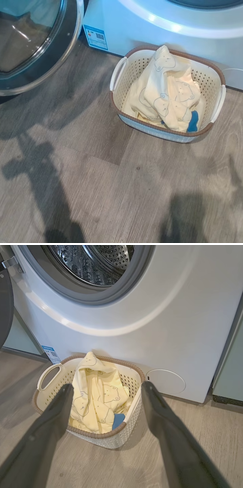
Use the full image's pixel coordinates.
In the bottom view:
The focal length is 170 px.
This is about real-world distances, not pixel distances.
Going straight from the spot at pixel x=60, y=276 to the spot at pixel x=227, y=288 covers 37.3 centimeters.
Measured from the camera, the spot at pixel x=232, y=478 is 39.5 centimeters away.
By my estimate, the spot at pixel x=171, y=379 is 47.7 centimeters from the camera.
From where the picture was taken, the spot at pixel x=79, y=375 is about 44.5 centimeters away.
